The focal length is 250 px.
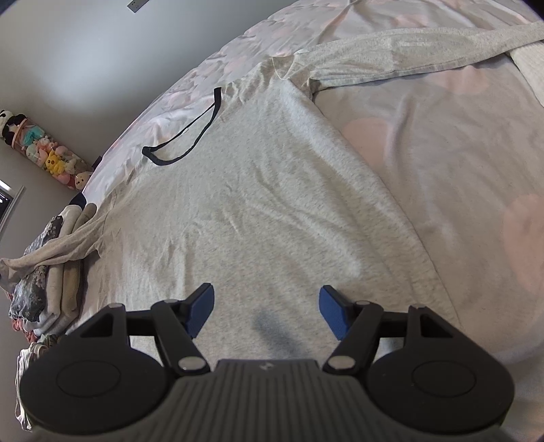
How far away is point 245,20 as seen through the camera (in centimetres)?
122.9

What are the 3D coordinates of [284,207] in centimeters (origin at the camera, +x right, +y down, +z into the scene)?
(1.5, -1.8, 22.1)

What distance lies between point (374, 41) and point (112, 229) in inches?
21.86

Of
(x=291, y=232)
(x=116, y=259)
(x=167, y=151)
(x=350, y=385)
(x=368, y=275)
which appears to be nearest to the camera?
(x=350, y=385)

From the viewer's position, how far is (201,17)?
116.0cm

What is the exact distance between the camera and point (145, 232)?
1.143 ft

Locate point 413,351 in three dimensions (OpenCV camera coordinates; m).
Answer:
(0.040, 0.034, 0.055)

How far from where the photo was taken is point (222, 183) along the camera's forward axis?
292 mm

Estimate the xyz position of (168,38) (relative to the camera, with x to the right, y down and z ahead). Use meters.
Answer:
(-0.641, -1.235, 1.220)

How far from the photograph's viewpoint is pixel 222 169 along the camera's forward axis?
1.002ft

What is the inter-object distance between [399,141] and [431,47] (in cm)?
17.7

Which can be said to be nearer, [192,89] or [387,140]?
[387,140]

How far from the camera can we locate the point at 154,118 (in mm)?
660

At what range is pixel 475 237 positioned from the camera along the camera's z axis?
0.12 m

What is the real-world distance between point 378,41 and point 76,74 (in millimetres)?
1975

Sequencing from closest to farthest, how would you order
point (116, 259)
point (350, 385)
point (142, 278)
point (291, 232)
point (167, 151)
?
point (350, 385), point (291, 232), point (142, 278), point (116, 259), point (167, 151)

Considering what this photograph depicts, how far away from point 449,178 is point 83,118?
219.7 centimetres

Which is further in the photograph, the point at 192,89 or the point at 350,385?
the point at 192,89

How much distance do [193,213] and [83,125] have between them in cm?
198.5

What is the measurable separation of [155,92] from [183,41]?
16.39 inches

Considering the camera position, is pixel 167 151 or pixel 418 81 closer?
pixel 418 81

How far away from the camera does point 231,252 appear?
23.1 centimetres

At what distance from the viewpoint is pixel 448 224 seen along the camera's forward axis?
136mm
